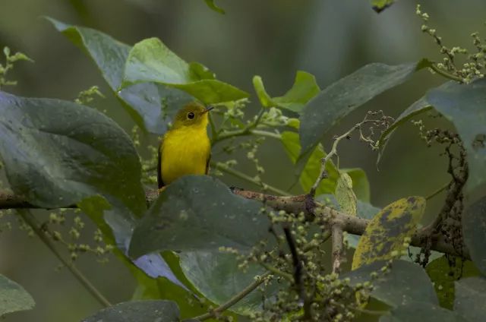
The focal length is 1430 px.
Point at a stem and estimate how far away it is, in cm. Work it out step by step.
Location: (61, 257)
Endpoints: (19, 209), (107, 306)
Apparent span = √((107 − 19)² + (306 − 209)²) = 131 px
Real span ≈ 12.0 cm
Depth = focal length × real span ÷ apparent span = 1430 × 12.0 ÷ 131 = 131.0 cm
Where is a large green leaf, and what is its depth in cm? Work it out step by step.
Location: (112, 70)
Endpoints: (49, 18), (169, 120)
Apparent span = √((169 − 49)² + (120 − 18)²) = 157 px
Real span ≈ 15.7 cm
Depth = focal length × real span ÷ apparent span = 1430 × 15.7 ÷ 157 = 143.0 cm
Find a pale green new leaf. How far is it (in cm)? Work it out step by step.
Location: (175, 73)
Endpoints: (129, 56), (246, 97)
Apparent span = √((246 − 129)² + (97 − 56)²) = 124 px
Real span ≈ 11.7 cm
Depth = focal length × real span ÷ apparent span = 1430 × 11.7 ÷ 124 = 134.9 cm
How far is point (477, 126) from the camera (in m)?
0.923
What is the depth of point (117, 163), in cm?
103.4
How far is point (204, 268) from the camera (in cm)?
123.4
